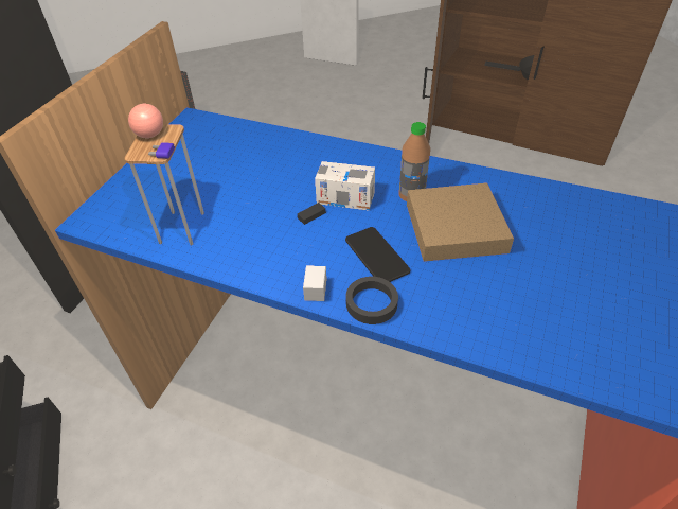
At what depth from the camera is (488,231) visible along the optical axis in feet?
3.692

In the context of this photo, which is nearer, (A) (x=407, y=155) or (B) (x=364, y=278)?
(B) (x=364, y=278)

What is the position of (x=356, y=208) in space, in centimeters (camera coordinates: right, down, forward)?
(4.0, -10.7, 125.1)

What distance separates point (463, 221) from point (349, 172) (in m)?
0.276

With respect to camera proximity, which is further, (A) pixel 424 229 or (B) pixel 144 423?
(B) pixel 144 423

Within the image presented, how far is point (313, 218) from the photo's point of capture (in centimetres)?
122.7

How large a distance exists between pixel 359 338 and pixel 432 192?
3.100 feet

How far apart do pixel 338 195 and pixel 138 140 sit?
1.474ft

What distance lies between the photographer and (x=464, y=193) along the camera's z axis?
1.211m

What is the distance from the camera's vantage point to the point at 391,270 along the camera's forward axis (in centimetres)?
110.6

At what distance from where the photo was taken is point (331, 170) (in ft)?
4.041

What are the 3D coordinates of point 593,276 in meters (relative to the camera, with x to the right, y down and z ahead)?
(0.504, 0.043, 1.096)

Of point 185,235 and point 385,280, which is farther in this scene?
point 185,235

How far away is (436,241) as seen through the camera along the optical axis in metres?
1.110

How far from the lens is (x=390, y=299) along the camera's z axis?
1063mm

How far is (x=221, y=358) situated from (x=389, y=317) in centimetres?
112.5

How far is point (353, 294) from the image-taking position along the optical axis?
1.058 m
